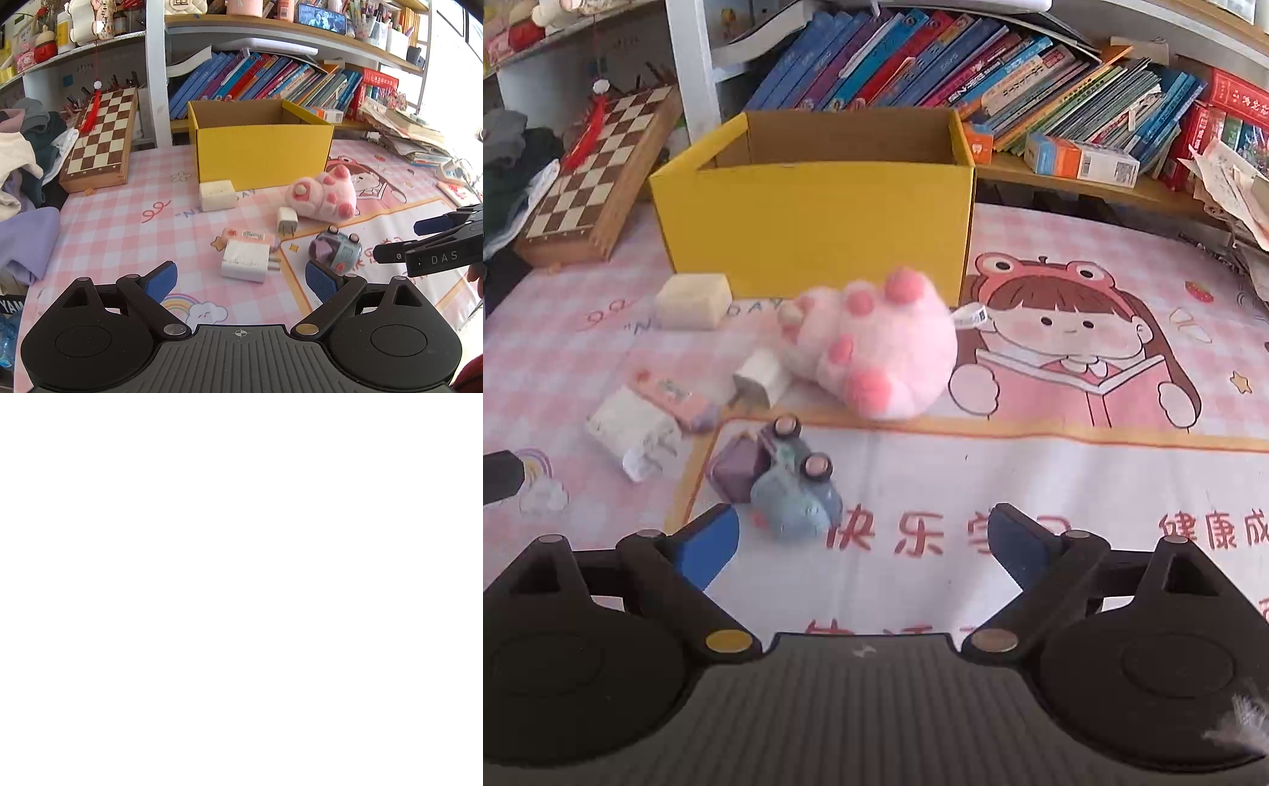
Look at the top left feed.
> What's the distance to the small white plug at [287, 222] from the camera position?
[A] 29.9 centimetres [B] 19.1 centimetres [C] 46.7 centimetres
A
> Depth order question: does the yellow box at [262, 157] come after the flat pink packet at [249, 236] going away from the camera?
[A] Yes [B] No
A
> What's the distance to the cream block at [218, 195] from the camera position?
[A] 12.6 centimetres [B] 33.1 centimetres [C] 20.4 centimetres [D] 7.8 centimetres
B
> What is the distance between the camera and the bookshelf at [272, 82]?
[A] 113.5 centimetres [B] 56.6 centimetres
B
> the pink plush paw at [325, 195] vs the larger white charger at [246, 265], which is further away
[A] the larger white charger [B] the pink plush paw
B
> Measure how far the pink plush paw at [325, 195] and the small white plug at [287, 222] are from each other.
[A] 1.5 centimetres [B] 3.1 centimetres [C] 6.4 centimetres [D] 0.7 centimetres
C
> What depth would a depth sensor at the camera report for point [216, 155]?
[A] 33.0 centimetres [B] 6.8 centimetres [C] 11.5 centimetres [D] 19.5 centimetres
A
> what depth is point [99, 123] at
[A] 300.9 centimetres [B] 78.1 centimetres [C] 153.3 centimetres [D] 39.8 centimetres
D
